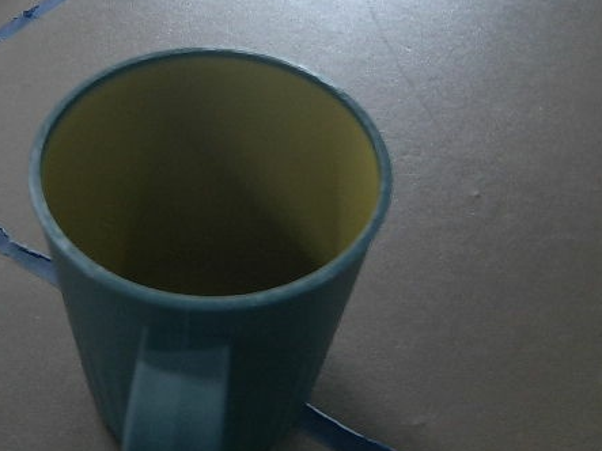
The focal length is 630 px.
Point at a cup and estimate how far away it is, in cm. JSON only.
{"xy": [211, 184], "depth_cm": 19.6}
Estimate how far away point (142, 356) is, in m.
0.119
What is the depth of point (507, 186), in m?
0.277
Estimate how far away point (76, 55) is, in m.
0.327
